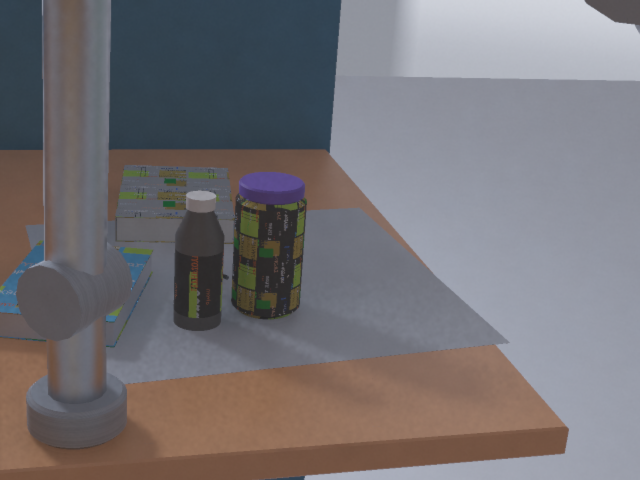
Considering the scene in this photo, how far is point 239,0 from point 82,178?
909 millimetres

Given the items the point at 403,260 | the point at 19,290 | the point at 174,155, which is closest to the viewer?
the point at 19,290

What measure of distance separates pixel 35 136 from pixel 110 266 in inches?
33.78

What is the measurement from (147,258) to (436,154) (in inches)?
134.90

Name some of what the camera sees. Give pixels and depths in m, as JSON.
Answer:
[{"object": "jar", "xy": [268, 245], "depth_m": 1.063}, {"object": "bottle", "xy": [198, 265], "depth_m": 1.036}]

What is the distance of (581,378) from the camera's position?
262.6 centimetres

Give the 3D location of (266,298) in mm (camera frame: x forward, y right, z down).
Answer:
(1085, -57, 62)

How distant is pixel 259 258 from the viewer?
3.508 ft

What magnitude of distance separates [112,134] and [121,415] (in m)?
0.865

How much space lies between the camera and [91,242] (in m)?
0.800

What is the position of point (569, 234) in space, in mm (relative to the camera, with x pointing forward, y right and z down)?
(3642, 887, -20)

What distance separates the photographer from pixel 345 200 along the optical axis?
1.491 m

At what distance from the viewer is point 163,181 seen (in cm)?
140.8

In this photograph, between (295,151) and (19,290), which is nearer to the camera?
(19,290)

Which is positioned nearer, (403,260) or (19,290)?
(19,290)

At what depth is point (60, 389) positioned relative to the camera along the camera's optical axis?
0.842m

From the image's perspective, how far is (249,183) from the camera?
1.065 m

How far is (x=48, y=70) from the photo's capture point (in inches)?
29.55
